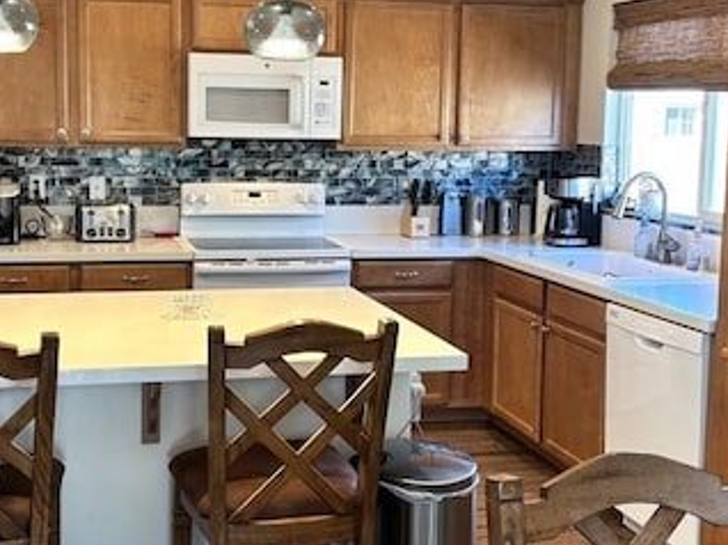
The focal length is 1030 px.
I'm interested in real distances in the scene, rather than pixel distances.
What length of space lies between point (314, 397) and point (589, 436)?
2071mm

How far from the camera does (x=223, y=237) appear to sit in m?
5.00

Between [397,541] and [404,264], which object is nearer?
[397,541]

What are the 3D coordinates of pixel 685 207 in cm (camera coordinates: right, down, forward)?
(137, -28, 454)

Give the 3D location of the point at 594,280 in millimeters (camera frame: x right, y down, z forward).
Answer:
(861, 26, 3983)

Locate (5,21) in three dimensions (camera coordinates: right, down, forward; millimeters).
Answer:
(-902, -631, 2517)

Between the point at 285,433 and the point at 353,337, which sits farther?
the point at 285,433

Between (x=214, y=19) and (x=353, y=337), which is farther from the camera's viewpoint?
(x=214, y=19)

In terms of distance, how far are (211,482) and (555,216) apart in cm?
307

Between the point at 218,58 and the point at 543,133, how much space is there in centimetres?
167

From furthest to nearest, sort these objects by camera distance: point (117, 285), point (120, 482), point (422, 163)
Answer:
point (422, 163)
point (117, 285)
point (120, 482)

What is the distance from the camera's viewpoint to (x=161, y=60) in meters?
4.63

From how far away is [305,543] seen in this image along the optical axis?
241 cm

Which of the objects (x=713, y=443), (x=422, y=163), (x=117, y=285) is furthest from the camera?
(x=422, y=163)

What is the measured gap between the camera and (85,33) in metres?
4.51

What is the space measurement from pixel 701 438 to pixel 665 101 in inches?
74.4

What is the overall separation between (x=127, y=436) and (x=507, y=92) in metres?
3.01

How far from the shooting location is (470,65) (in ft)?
16.5

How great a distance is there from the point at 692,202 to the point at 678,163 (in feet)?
0.67

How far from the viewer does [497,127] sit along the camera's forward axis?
5.13m

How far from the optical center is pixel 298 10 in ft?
8.86

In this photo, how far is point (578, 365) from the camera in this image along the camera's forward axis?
415 cm

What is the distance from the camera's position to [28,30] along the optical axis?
8.41 ft
